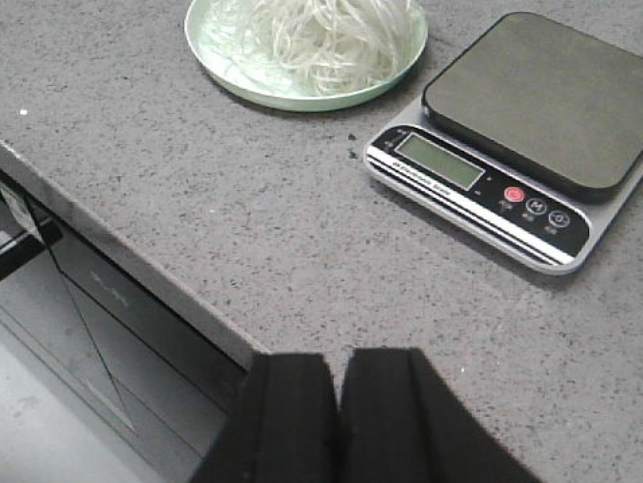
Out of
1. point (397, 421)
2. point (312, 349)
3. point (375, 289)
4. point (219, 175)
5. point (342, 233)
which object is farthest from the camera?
point (219, 175)

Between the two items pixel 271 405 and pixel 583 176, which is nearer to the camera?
pixel 271 405

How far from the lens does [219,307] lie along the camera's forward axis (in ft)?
1.205

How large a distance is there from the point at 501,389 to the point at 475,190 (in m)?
0.120

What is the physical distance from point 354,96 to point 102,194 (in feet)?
0.586

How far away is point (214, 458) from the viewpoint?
100 mm

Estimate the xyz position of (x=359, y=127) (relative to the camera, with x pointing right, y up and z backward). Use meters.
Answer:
(0.027, 0.080, -0.461)

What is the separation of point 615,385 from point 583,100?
18.7cm

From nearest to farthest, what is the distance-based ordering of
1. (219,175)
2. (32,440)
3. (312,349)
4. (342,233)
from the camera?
(312,349) < (342,233) < (219,175) < (32,440)

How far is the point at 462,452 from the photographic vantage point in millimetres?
84

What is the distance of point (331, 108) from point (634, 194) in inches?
8.15

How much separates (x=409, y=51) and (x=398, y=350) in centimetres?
39.3

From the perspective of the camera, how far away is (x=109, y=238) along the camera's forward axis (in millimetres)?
406

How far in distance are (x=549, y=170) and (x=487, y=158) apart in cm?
3.9

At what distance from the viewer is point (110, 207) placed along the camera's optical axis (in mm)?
409

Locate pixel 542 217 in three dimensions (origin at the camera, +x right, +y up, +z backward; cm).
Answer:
(12.9, 1.4, -38.6)

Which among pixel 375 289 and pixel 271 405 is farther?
pixel 375 289

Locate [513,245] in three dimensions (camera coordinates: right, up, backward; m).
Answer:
(0.108, -0.002, -0.374)

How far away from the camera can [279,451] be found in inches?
3.74

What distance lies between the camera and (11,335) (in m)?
1.336

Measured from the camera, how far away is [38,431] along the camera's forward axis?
121.9 cm

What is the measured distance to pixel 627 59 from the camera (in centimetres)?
45.6

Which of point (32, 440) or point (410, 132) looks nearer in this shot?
point (410, 132)
